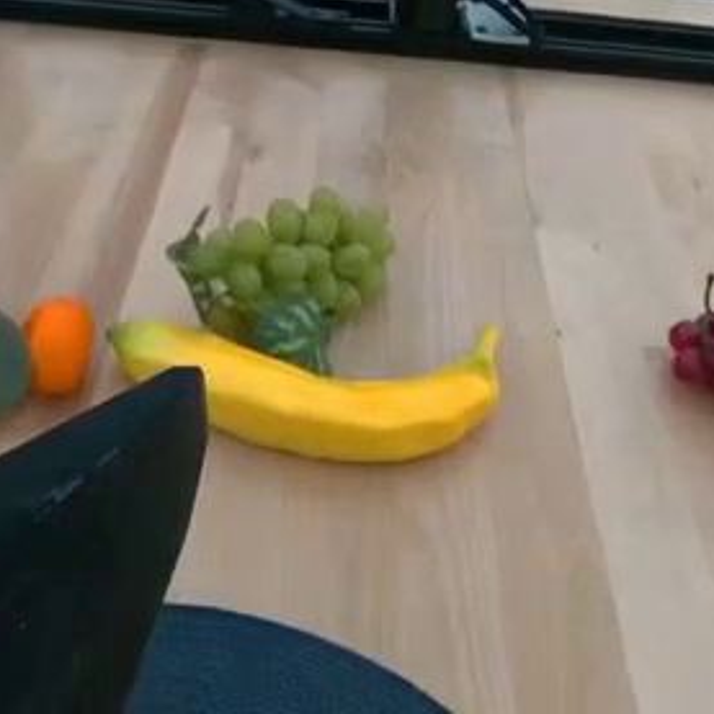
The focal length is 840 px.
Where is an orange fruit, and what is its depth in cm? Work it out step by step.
Position in the image: (60, 318)
Endpoints: (59, 297), (59, 395)
Apparent span = 395 - 297 = 98 px
Actual span ≈ 4.4 cm
Depth = focal length * actual span / apparent span = 840 * 4.4 / 98 = 37.7 cm
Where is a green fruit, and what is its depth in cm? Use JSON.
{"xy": [284, 220], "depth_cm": 41.7}
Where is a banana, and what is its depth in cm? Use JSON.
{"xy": [331, 418], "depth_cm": 36.5}
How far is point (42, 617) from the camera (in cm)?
6.9
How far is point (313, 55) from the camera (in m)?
0.66
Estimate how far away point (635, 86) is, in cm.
67.9
